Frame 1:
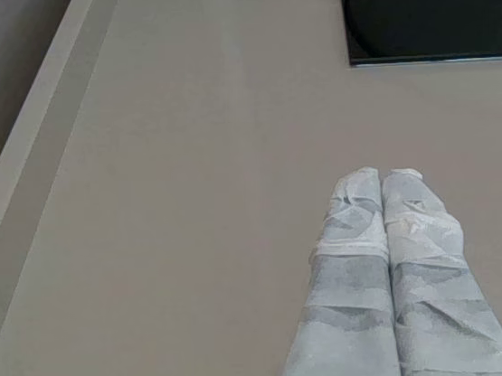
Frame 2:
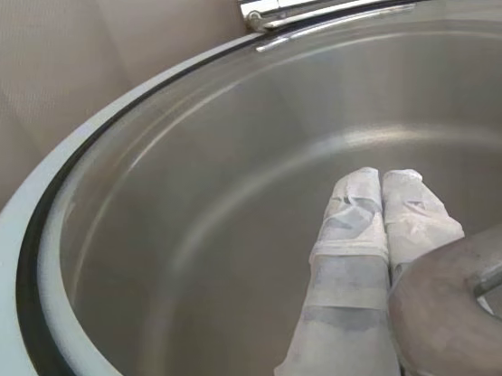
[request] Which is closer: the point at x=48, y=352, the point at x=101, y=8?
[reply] the point at x=48, y=352
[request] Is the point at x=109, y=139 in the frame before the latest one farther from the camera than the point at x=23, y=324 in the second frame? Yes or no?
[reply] yes
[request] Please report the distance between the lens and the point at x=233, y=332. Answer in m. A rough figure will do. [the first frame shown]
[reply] 0.27 m
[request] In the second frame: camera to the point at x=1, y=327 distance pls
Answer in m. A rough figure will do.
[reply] 0.18 m
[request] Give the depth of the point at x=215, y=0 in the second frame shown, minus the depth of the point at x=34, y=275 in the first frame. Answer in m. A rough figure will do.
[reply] 0.10 m
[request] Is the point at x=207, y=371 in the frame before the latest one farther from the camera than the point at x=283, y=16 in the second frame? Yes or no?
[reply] no
